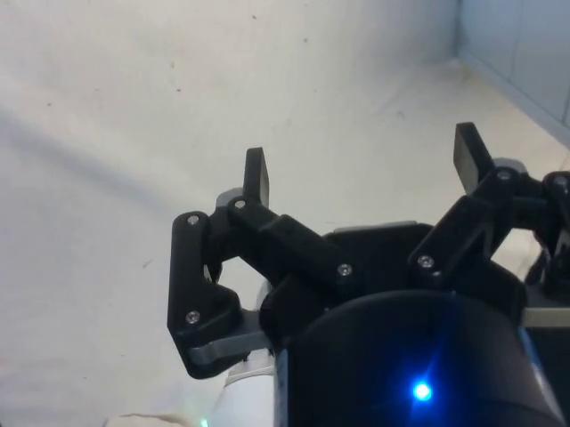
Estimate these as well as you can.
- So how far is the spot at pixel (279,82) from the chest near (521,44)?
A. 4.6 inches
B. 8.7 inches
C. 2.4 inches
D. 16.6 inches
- B
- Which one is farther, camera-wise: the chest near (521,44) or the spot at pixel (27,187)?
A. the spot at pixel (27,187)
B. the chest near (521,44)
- A
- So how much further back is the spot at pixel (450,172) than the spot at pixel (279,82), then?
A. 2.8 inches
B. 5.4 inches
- B
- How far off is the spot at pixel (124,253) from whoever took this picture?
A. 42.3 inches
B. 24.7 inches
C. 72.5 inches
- B
